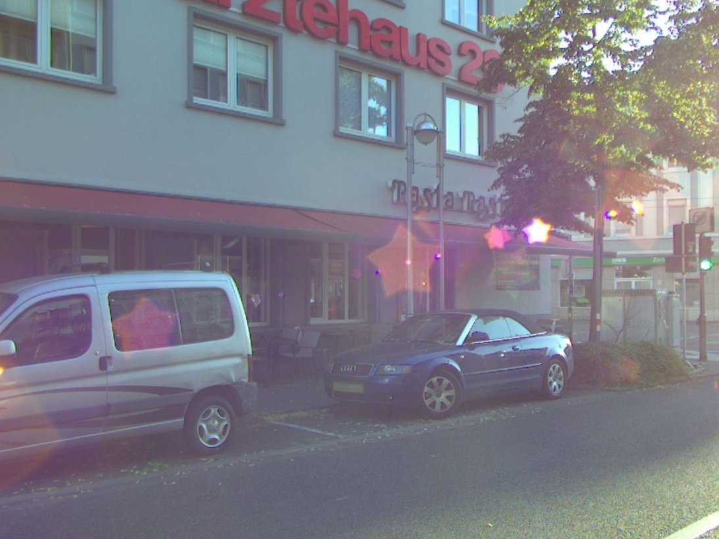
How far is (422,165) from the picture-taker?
50.1 feet

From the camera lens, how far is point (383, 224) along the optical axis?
41.9ft

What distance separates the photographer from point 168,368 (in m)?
5.91

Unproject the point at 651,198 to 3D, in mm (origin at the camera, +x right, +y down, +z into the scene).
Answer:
(17588, -4140, 41139)

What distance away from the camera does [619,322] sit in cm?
1477

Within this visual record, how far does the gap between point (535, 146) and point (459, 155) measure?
9.98 ft

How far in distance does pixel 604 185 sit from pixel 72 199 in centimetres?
1118

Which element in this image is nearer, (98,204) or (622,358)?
(98,204)

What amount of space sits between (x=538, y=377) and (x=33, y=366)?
24.0 feet

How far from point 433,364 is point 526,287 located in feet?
33.6

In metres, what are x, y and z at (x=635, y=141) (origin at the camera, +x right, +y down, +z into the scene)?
(4.64, -2.09, 11.48)

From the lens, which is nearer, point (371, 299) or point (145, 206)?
point (145, 206)

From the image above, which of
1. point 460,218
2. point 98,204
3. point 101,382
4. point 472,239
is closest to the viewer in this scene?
point 101,382

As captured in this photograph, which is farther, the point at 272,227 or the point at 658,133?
the point at 658,133

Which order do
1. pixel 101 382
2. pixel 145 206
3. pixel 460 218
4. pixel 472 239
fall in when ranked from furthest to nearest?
pixel 460 218, pixel 472 239, pixel 145 206, pixel 101 382

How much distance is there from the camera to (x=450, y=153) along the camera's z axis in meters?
15.9

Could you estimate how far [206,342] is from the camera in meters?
6.28

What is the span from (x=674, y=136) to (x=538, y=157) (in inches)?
104

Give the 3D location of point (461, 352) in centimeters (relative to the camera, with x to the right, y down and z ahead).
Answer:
(134, 106, 881)

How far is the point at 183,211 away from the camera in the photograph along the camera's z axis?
938 cm

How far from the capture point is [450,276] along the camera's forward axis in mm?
15876

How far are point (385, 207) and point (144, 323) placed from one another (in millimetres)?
8578

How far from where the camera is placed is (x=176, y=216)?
348 inches
